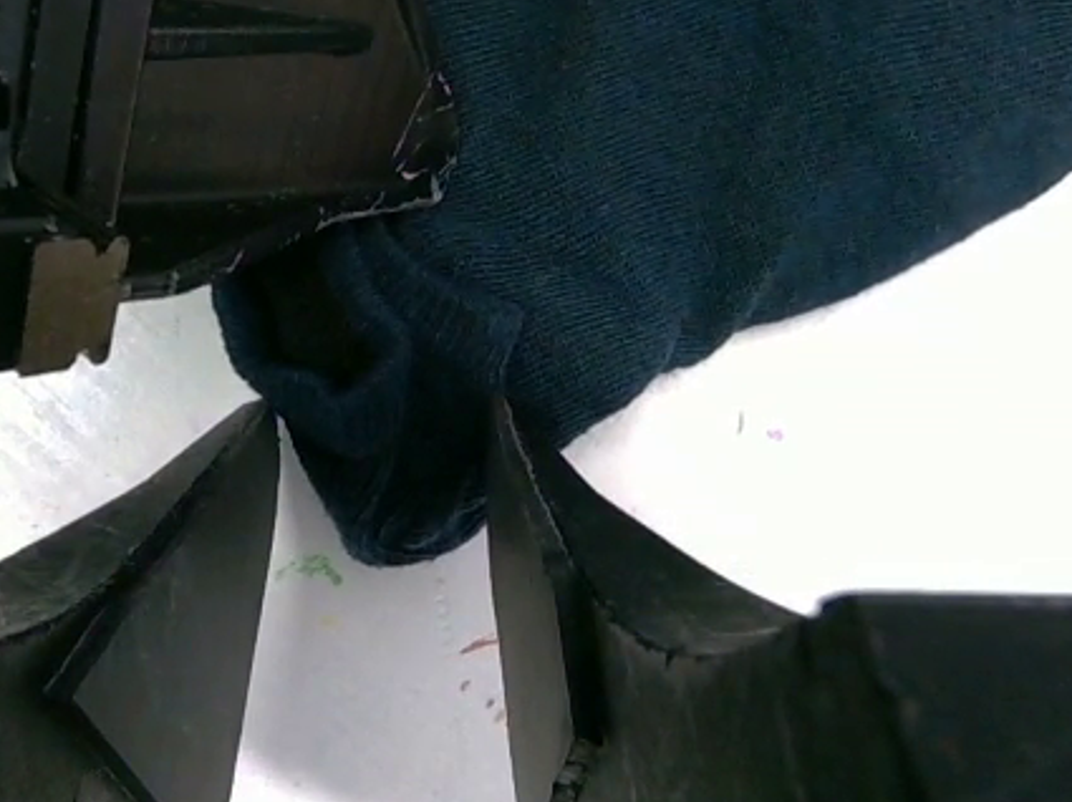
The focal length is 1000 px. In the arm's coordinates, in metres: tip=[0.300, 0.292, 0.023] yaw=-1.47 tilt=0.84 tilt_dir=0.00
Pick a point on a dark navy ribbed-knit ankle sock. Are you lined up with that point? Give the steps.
Dark navy ribbed-knit ankle sock: pixel (851, 8)
Going straight down, the gripper lands at: (378, 430)
Error right in the picture ≈ 0.073 m
Error up in the picture ≈ 0.064 m
Picture right, in the arm's axes = (cos(yaw), sin(yaw)) = (cos(-1.47), sin(-1.47)) = (0.101, -0.995)
Picture up, in the arm's axes = (-sin(yaw), cos(yaw)) = (0.995, 0.101)
Move = error right × picture right + error up × picture up = 0.073 × (0.101, -0.995) + 0.064 × (0.995, 0.101) = (0.071, -0.066) m
Target = tip + move = (0.300, 0.292) + (0.071, -0.066) = (0.371, 0.226) m
Distance to move = √(0.071² + (-0.066)²) = 0.097 m
Lined up (within 0.02 m)? 0.097 ≥ 0.02, so no
